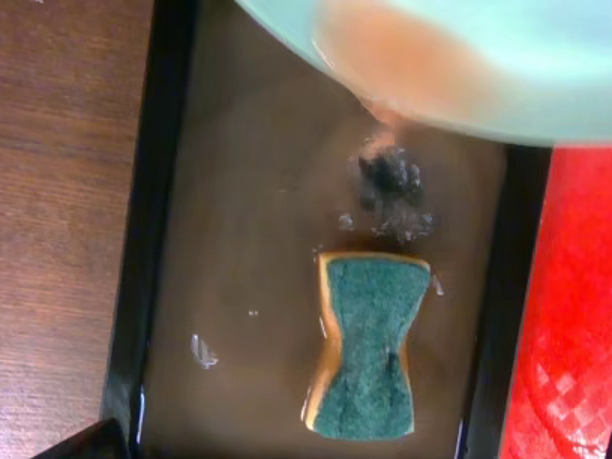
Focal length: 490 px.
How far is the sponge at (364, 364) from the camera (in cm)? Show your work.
Physical size ≈ 9.6 cm
Endpoints: (358, 439), (375, 254)
Size in the image = √((375 − 358)² + (439 − 254)²) = 186 px
Depth = focal length × physical size ÷ size in the image = 490 × 9.6 ÷ 186 = 25.3 cm
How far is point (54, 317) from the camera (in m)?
0.24
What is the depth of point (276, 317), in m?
0.25
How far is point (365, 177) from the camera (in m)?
0.26
